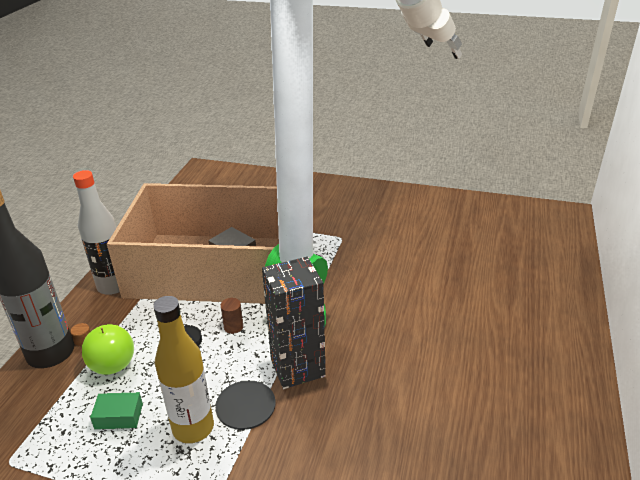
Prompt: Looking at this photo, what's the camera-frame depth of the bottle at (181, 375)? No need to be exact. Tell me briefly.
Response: 79 cm from the camera.

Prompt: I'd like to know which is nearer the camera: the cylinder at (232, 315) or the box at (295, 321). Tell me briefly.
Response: Should be the box.

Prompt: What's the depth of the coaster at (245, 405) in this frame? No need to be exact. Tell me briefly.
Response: 91 cm.

